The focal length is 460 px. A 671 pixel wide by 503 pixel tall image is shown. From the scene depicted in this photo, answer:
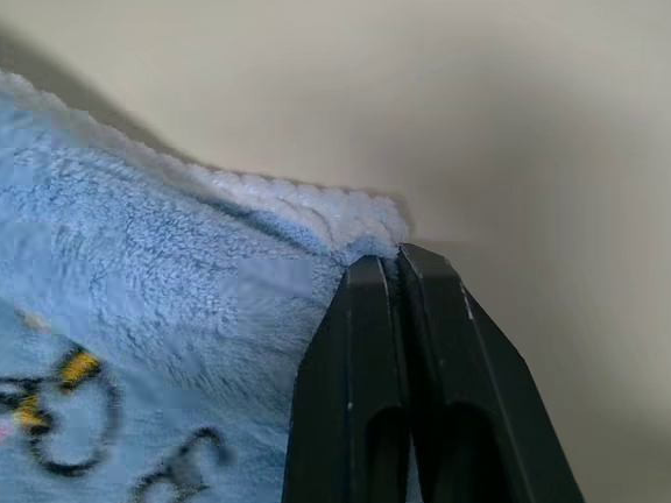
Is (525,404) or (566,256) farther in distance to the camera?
(566,256)

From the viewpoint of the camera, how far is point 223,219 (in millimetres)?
93

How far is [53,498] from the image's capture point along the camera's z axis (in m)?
0.091

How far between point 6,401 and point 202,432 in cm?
3.9

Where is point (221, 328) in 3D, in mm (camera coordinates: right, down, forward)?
(-22, 15, 89)

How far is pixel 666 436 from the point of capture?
9.3cm

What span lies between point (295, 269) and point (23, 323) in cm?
5.4

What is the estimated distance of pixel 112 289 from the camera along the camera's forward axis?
0.287 feet

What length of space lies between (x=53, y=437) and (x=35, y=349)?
0.018 meters

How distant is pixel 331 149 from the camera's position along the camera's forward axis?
0.110 m

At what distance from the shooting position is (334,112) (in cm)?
11.3

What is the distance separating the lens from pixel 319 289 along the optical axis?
0.303ft

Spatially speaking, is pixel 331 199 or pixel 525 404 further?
pixel 331 199

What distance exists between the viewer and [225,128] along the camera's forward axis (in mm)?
109

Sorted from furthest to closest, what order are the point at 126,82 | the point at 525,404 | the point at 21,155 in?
the point at 126,82
the point at 21,155
the point at 525,404

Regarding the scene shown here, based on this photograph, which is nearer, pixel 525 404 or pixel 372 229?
pixel 525 404

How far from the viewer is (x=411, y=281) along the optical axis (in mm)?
78

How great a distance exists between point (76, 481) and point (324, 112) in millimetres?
96

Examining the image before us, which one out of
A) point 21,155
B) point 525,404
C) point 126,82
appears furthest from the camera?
point 126,82

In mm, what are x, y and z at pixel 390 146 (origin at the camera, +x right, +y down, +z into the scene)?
(13, -26, 111)

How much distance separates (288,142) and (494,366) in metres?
0.070

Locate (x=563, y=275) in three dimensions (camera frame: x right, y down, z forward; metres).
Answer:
(0.052, 0.005, 0.104)

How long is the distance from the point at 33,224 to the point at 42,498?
5.4cm
